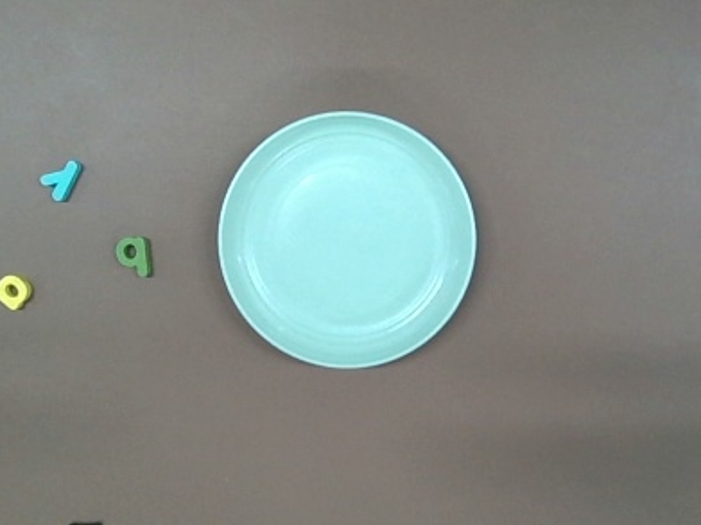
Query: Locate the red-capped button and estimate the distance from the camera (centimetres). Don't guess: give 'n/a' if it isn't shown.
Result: n/a
